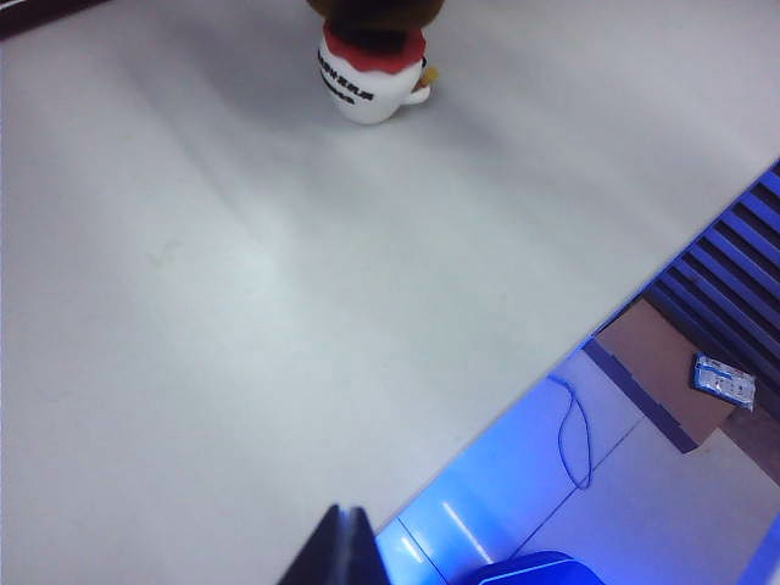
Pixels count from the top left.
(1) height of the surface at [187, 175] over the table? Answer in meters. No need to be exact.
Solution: 0.00 m.
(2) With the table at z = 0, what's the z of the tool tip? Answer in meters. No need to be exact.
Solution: 0.12 m.
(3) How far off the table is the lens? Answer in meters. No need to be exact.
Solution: 0.22 m.
